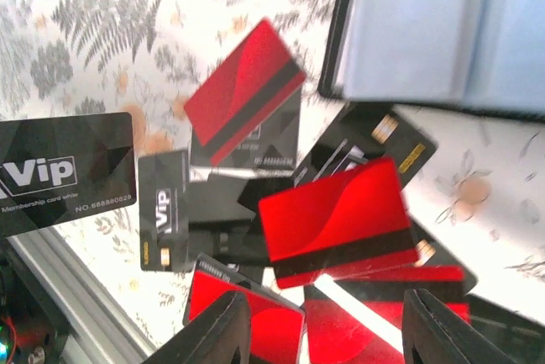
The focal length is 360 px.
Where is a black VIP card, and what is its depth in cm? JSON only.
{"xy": [50, 170], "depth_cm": 16.3}
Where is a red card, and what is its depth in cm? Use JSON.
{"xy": [347, 348], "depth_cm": 18.8}
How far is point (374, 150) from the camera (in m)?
0.19
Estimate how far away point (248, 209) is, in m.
0.22
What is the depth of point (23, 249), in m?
0.34
